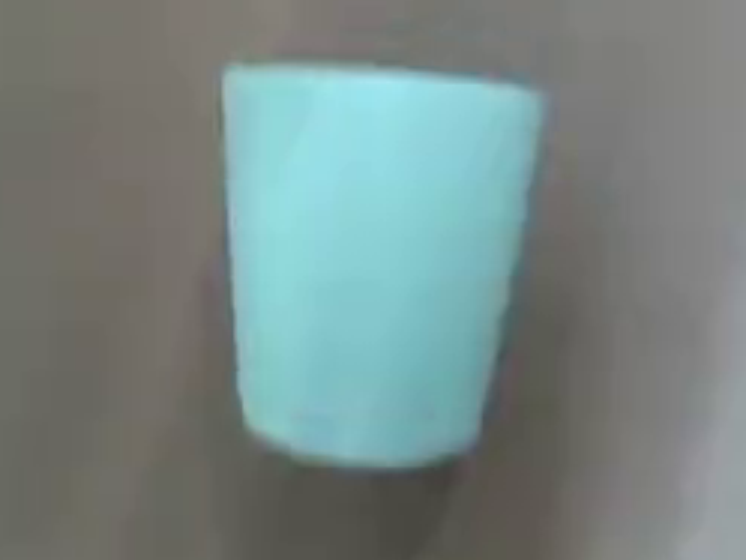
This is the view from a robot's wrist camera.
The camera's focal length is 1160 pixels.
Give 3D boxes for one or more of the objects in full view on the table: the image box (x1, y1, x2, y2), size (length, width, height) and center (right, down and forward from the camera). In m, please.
light blue cup: [222, 66, 545, 470], [0.083, 0.067, 0.070], [0.003, 0.000, 0.270] m

